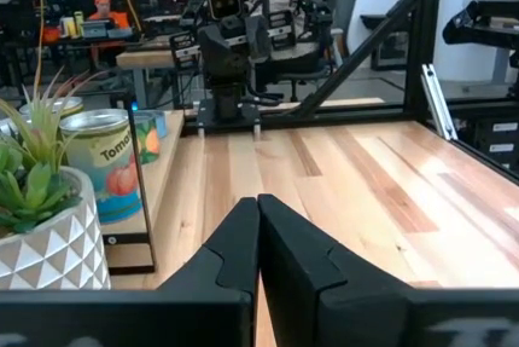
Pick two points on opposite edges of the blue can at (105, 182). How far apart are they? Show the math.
True size ≈ 11.0 cm
Edge pixels: (92, 111), (113, 222)
Size in the image = √((113 − 92)² + (222 − 111)²) = 113 px
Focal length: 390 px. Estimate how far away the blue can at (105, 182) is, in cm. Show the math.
Distance = focal length × true size / size in the image = 390 × 11.0 / 113 = 38.0 cm
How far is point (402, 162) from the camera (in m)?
0.583
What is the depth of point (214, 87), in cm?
74.6
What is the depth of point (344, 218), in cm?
45.1
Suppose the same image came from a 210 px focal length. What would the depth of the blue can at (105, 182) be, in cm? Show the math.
Distance = focal length × true size / size in the image = 210 × 11.0 / 113 = 20.4 cm
